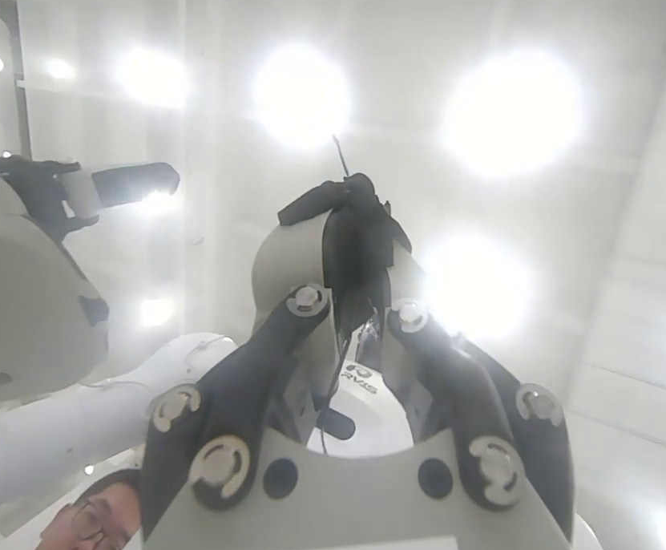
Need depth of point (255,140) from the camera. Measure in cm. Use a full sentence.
The camera sees point (255,140) at a depth of 284.9 centimetres.

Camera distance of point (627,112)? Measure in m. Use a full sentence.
Point (627,112) sits 1.672 metres from the camera.

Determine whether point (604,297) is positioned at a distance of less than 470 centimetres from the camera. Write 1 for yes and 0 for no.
1

